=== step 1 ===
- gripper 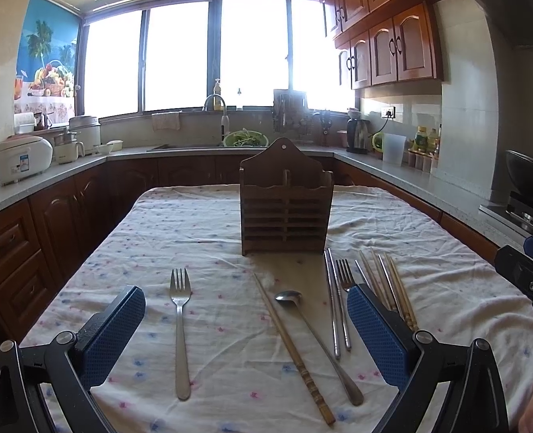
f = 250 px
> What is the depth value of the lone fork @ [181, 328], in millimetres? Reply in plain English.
The estimated depth of the lone fork @ [181, 328] from the camera is 237 millimetres.
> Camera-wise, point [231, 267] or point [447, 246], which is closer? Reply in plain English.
Looking at point [231, 267] and point [447, 246], the camera sits closer to point [231, 267].
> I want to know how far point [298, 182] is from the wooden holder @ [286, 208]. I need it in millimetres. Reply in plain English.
As the crow flies, point [298, 182] to the wooden holder @ [286, 208] is 69 millimetres.
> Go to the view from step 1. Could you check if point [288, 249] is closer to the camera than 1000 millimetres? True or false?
True.
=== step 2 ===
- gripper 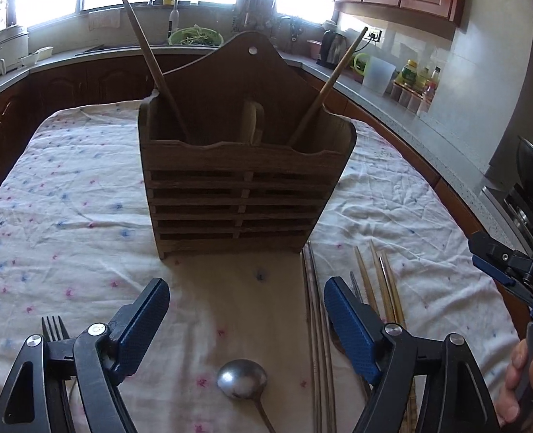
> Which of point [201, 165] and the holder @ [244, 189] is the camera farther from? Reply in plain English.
Comparing point [201, 165] with the holder @ [244, 189], the object at greater depth is the holder @ [244, 189].
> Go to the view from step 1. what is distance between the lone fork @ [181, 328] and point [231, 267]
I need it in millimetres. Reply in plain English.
Between the lone fork @ [181, 328] and point [231, 267], the distance is 137 millimetres.
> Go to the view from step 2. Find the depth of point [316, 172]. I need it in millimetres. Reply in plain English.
The distance from the camera to point [316, 172] is 176 millimetres.
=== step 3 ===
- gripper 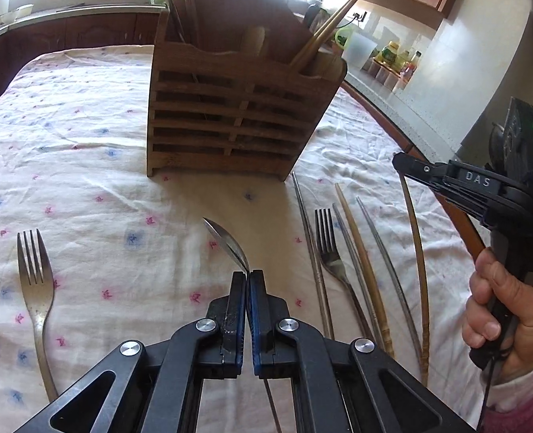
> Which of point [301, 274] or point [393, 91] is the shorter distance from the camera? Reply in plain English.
Between point [301, 274] and point [393, 91], the lens is nearest to point [301, 274].
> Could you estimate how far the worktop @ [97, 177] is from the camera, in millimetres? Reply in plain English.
The worktop @ [97, 177] is at a depth of 169 millimetres.
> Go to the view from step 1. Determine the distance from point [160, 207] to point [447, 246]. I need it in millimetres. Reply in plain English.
The segment joining point [160, 207] and point [447, 246] has a length of 692 millimetres.
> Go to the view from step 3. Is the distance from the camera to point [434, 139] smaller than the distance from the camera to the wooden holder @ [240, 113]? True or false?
False.
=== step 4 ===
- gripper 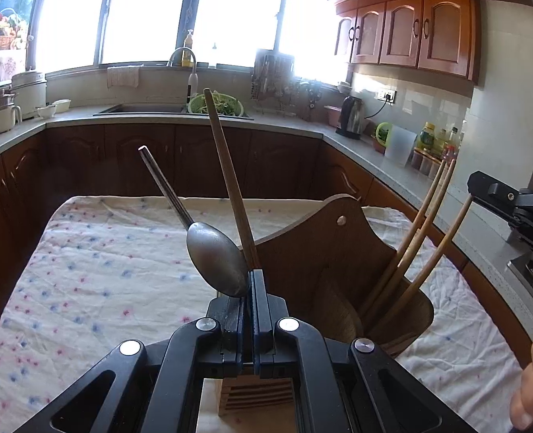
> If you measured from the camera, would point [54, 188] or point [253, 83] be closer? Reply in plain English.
Between point [54, 188] and point [253, 83], the one closer to the camera is point [54, 188].
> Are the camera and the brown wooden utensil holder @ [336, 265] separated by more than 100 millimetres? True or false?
True.
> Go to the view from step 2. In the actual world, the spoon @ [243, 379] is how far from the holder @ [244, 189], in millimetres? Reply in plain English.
The spoon @ [243, 379] and the holder @ [244, 189] are 137 millimetres apart.
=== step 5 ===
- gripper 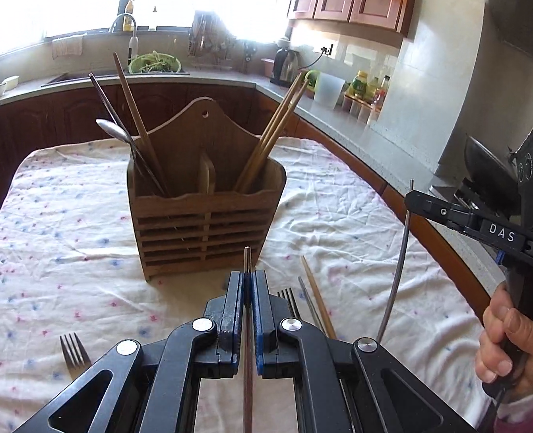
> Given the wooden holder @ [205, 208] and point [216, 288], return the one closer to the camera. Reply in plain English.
Out of the wooden holder @ [205, 208] and point [216, 288], closest to the camera is the wooden holder @ [205, 208].
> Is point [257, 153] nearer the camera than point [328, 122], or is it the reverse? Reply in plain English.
Point [257, 153] and point [328, 122] differ in depth, and the closer of them is point [257, 153].
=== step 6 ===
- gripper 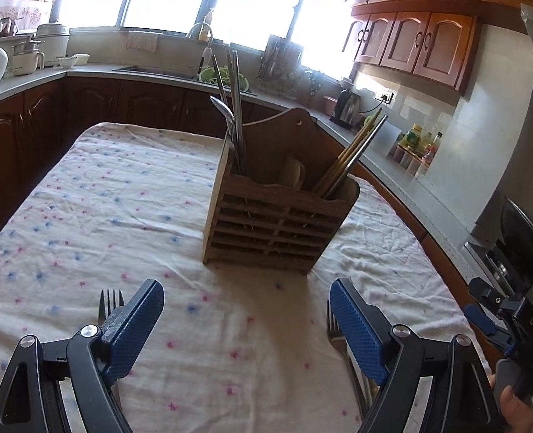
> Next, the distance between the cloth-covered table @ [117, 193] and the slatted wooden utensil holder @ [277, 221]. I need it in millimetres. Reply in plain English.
As the crow flies, the cloth-covered table @ [117, 193] to the slatted wooden utensil holder @ [277, 221] is 235 millimetres.
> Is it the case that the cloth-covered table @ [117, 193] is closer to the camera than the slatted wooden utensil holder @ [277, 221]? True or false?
False.
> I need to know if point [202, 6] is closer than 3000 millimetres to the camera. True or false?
True.
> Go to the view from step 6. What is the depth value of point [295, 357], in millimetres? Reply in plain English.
The camera is separated from point [295, 357] by 214 millimetres.
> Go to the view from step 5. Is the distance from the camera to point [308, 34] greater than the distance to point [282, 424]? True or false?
True.
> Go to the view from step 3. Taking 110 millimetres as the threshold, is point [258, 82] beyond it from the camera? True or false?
True.
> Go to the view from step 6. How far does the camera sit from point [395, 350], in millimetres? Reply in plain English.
Point [395, 350] appears at a camera distance of 65 millimetres.
